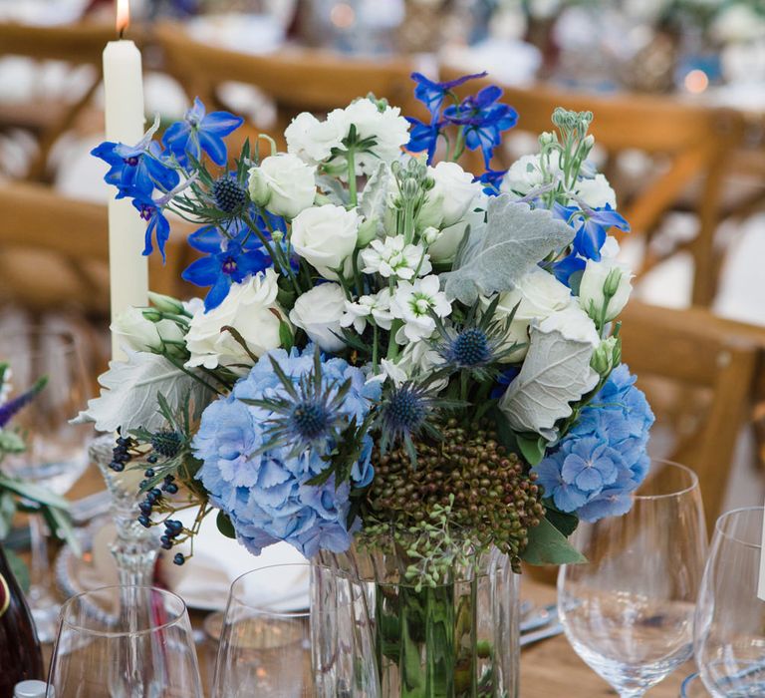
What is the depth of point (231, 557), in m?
1.612
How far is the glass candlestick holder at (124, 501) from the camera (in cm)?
150.5
